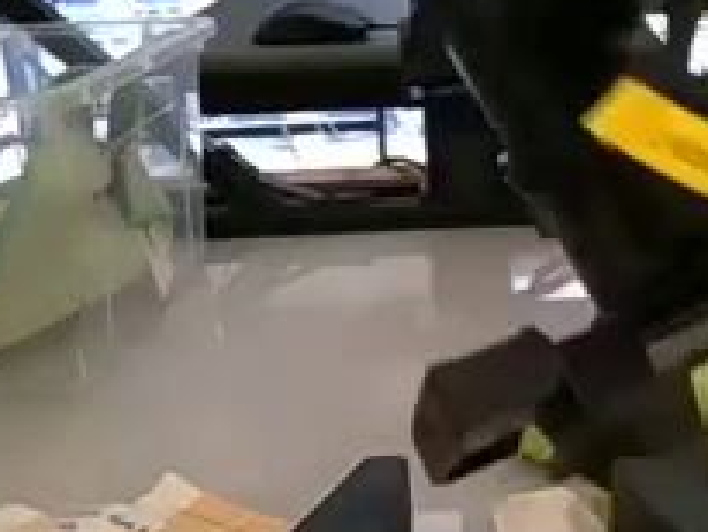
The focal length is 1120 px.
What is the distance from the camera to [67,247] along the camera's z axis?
526 millimetres

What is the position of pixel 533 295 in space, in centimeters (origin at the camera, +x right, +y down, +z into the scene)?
(10.3, 1.7, 63.1)

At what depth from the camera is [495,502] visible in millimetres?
428

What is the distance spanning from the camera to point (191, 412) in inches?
20.63

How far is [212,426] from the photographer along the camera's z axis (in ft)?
1.663

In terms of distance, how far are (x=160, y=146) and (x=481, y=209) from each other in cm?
25.7

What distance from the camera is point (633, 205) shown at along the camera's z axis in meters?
0.296

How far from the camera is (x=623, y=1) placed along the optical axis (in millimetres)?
276

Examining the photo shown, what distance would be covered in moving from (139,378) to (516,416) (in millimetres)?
330

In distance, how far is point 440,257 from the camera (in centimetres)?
71.0

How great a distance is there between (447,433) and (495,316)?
34.0 centimetres

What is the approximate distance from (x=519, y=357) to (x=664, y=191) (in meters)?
0.057

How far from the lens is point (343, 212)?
2.530 feet

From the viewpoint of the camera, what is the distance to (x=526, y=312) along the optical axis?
609 mm

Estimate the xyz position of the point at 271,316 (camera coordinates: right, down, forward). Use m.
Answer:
(-0.045, 0.029, 0.633)

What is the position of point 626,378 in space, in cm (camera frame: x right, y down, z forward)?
(7.1, 2.9, 28.6)
